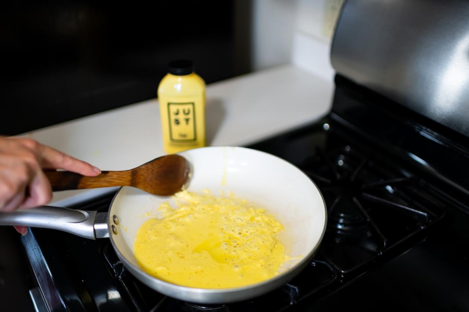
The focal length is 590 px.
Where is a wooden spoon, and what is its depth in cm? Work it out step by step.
Location: (137, 177)
Opposite edges: (51, 183), (189, 171)
Size in pixels = sqrt((189 - 51)**2 + (183 - 171)**2) = 139 px
Actual size ~ 19.1 cm
Depth = focal length * actual size / size in pixels = 590 * 19.1 / 139 = 81.1 cm
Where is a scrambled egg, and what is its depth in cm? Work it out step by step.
Location: (211, 243)
Opposite edges: (135, 241), (284, 247)
Size in pixels = sqrt((284 - 135)**2 + (247 - 241)**2) = 149 px
Actual size ~ 19.6 cm
Depth = focal length * actual size / size in pixels = 590 * 19.6 / 149 = 77.6 cm
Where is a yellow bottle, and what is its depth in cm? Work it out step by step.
Location: (182, 107)
Opposite edges: (180, 60), (183, 149)
Size in pixels = sqrt((183 - 180)**2 + (149 - 60)**2) = 89 px
Actual size ~ 13.6 cm
Depth = focal length * actual size / size in pixels = 590 * 13.6 / 89 = 90.2 cm
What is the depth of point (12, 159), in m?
0.65
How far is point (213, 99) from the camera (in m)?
1.11
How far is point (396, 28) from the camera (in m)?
0.86
